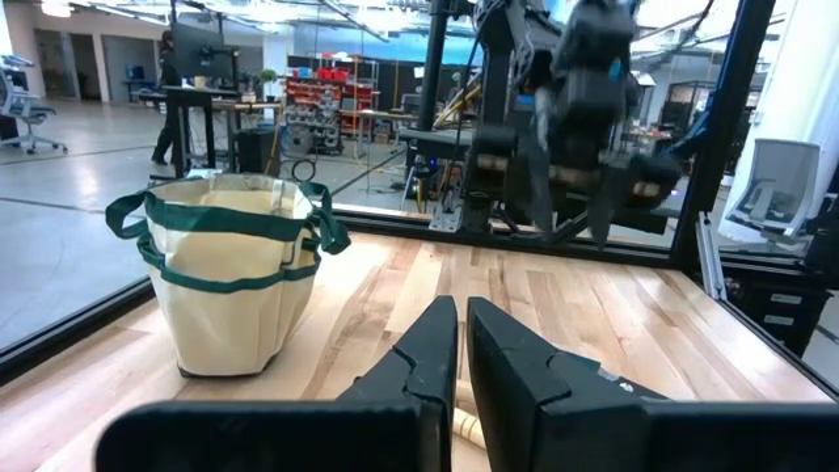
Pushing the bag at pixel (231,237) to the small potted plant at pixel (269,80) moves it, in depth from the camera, farther
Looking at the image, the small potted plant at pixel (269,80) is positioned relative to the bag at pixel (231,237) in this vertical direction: up.
